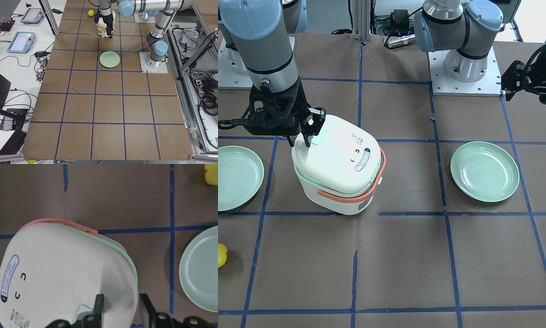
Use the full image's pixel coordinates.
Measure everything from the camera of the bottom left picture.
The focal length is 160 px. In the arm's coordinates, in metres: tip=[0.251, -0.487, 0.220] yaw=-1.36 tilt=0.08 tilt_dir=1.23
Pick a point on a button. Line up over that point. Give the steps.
Button: at (85, 311)
Spot straight below the gripper: (121, 302)
Error right in the picture ≈ -0.039 m
Error up in the picture ≈ -0.012 m
Picture right, in the arm's axes = (cos(yaw), sin(yaw)) = (cos(-1.36), sin(-1.36)) = (0.209, -0.978)
Picture up, in the arm's axes = (-sin(yaw), cos(yaw)) = (0.978, 0.209)
Move = error right · picture right + error up · picture up = -0.039 · (0.209, -0.978) + (-0.012) · (0.978, 0.209) = (-0.020, 0.036) m
Goal = tip + move = (0.251, -0.487) + (-0.020, 0.036) = (0.231, -0.451) m
Distance to move = √((-0.020)² + 0.036²) = 0.041 m
Lined up before moving (within 0.02 m)? 0.041 ≥ 0.02, so no
